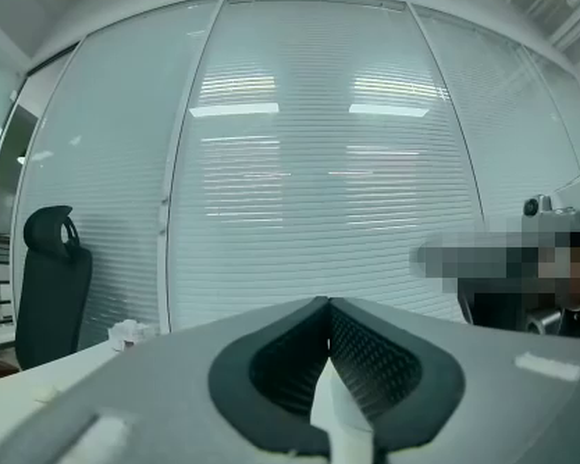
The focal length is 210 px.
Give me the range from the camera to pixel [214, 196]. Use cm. About 65.9 cm.
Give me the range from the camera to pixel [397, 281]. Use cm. About 59.8 cm.
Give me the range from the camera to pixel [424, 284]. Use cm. About 58.9 cm.
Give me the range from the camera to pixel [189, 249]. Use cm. About 65.1 cm.
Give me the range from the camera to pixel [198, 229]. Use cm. About 65.4 cm.
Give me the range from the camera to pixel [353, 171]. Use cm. About 63.6 cm.
